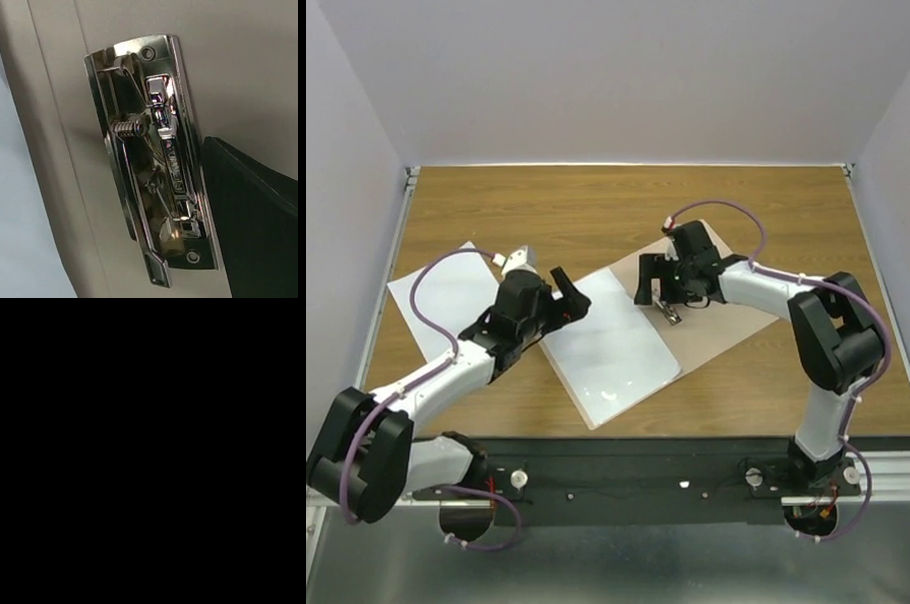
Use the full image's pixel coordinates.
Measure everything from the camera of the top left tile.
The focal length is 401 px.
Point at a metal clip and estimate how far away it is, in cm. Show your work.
Position in the image: (155, 156)
Opposite edges: (128, 40), (185, 268)
Size in the image = sqrt((185 - 128)^2 + (268 - 40)^2) = 235 px
Real size ≈ 9.5 cm
Depth = focal length * real size / size in the image = 401 * 9.5 / 235 = 16.2 cm
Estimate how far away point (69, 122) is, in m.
0.17
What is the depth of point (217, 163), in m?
0.13
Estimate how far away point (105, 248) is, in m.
0.18
